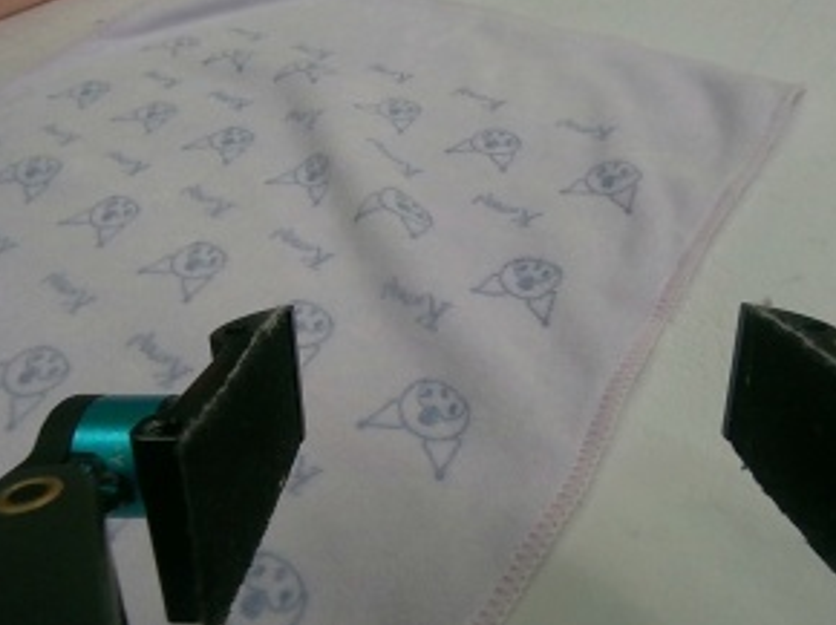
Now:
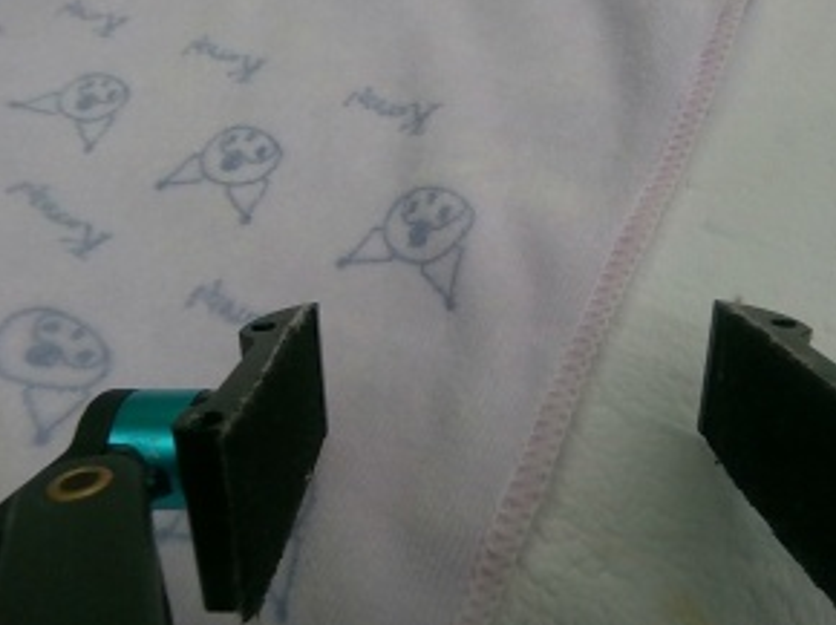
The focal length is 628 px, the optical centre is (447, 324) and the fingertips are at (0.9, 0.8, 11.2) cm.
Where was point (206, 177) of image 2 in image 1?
[474, 148]
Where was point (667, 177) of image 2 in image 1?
[748, 169]
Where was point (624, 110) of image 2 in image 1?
[723, 138]
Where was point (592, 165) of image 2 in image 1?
[705, 161]
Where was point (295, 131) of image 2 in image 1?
[527, 134]
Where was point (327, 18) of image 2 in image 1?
[541, 85]
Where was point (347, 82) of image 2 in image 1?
[556, 115]
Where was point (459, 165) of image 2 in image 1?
[631, 153]
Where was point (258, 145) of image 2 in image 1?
[506, 138]
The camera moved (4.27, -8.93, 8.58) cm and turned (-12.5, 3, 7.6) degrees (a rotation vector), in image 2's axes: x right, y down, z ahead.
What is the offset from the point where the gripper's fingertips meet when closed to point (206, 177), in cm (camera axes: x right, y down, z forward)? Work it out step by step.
In image 1: (474, 148)
Lens distortion: small
Without the rotation = (474, 148) rotated by (12.5, -3, -7.6) degrees = (407, -12)
Disparity in x = 407 - 206 = 201 px
Pixels from centre = 407 - 447 = -40 px
Depth = (focal length · move right - pixels from centre · move ahead) / disparity = (628 · 4.27 - (-40) · 8.58) / 201 = (2681.56 - (-343.2)) / 201 = 3024.76 / 201 = 15.0 cm
Right of the camera = (x - centre x) · depth / focal length = (206 - 447) · 15.0 / 628 = -5.8 cm
Down from the camera = (y - centre y) · depth / focal length = (177 - 324) · 15.0 / 628 = -3.5 cm
Offset = (right, down, depth) - fingertips = (-5.8, -3.5, 15.0) - (0.9, 0.8, 11.2) = (-6.7, -4.3, 3.8) cm
If I closed now, would that point be between the fingertips? no
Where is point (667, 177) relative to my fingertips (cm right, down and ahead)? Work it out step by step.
In image 1: (748, 169)
Lens distortion: small
Without the rotation = (748, 169) rotated by (12.5, -3, -7.6) degrees = (699, -22)
Disparity in y = -22 - 177 = -199 px
Pixels from centre = -22 - 324 = -346 px
Depth = (focal length · move down - pixels from centre · move ahead) / disparity = (628 · (-8.93) - (-346) · 8.58) / (-199) = (-5608.04 - (-2968.68)) / (-199) = -2639.36 / (-199) = 13.3 cm
Right of the camera = (x - centre x) · depth / focal length = (667 - 447) · 13.3 / 628 = 4.7 cm
Down from the camera = (y - centre y) · depth / focal length = (177 - 324) · 13.3 / 628 = -3.1 cm
Offset = (right, down, depth) - fingertips = (4.7, -3.1, 13.3) - (0.9, 0.8, 11.2) = (3.8, -3.9, 2.1) cm
If I closed now, would that point be between the fingertips? no
